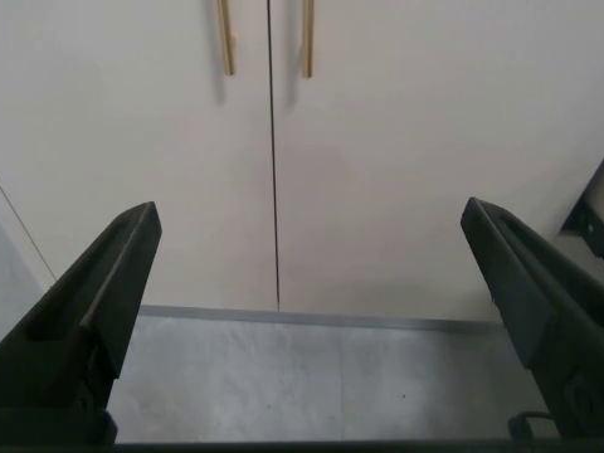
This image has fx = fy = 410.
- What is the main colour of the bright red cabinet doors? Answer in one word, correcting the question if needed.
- White
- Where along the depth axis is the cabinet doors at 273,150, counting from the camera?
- Estimated at 20.3 in.
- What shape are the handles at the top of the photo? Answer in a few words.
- Long, straight, thin bars
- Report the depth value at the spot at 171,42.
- The spot at 171,42 sits about 16.6 in away.
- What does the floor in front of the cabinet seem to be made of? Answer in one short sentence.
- It seems to be made of stone or concrete-look tiles.
